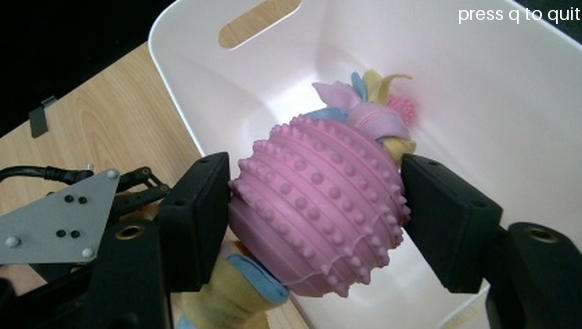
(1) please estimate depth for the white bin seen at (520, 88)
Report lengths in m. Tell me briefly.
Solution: About 0.18 meters from the camera.
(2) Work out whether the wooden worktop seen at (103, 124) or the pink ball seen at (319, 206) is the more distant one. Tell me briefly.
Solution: Looks like the wooden worktop.
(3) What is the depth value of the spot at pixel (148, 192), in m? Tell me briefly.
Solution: The spot at pixel (148, 192) sits about 0.26 meters away.
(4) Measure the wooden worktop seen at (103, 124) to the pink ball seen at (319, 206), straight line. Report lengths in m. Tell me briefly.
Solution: Roughly 0.38 meters.
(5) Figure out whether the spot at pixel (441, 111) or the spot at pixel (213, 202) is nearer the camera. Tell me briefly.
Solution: The nearer one is the spot at pixel (213, 202).
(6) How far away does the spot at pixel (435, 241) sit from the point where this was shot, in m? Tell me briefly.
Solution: 0.08 meters or so.
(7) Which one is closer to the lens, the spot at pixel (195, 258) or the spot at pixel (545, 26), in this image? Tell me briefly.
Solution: Pretty sure it's the spot at pixel (195, 258).
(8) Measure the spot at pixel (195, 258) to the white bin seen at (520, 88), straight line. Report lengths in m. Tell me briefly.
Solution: Estimated: 0.21 meters.
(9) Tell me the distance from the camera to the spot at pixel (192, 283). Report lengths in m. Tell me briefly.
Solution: Close to 0.07 meters.
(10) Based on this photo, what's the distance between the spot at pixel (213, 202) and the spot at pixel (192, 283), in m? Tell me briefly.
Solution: Roughly 0.02 meters.
